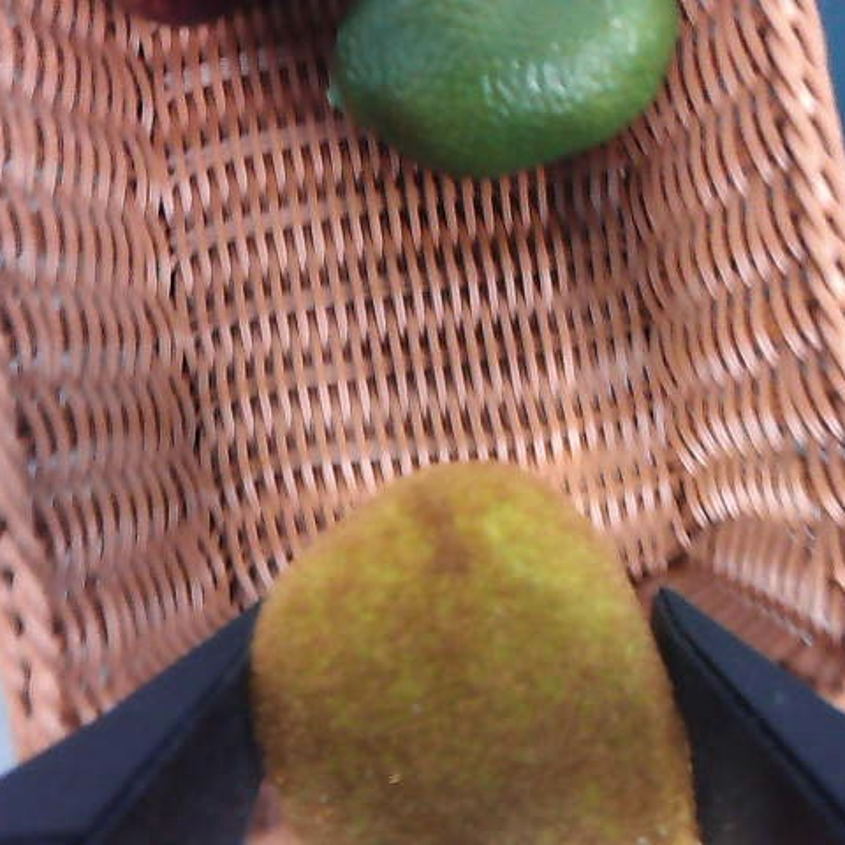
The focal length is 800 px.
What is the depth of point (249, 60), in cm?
22.6
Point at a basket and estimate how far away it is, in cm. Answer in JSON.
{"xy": [426, 352], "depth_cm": 23.0}
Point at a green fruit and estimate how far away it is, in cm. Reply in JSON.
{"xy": [504, 73], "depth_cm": 18.1}
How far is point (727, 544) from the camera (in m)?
0.214
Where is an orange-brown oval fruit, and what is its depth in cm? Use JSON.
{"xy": [469, 669], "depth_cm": 9.2}
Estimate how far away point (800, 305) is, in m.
0.182
